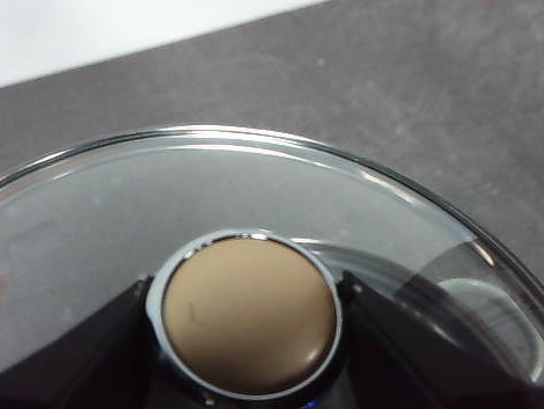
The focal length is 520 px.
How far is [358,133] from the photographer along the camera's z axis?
0.58 m

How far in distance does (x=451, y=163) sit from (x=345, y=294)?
1.552 ft

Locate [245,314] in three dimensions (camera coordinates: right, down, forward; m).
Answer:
(-0.005, 0.022, 0.107)

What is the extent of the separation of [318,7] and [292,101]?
21.9cm

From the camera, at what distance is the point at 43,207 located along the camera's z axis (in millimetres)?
182

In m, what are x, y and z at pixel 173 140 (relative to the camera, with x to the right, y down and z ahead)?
(-0.040, -0.026, 0.211)

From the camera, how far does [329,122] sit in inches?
23.40

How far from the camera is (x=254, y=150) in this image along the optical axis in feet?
0.69

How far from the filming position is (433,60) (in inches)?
26.47

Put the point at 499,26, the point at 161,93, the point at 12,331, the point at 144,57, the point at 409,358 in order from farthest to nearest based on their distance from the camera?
the point at 499,26
the point at 144,57
the point at 161,93
the point at 12,331
the point at 409,358

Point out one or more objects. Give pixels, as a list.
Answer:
- glass lid [101,220]

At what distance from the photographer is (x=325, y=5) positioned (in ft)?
2.50

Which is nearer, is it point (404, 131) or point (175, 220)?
point (175, 220)

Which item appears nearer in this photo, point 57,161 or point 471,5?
point 57,161

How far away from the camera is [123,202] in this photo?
7.36 inches

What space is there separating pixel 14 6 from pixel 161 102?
18.7cm

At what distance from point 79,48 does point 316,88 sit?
294 mm

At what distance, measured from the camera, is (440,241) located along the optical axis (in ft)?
0.61
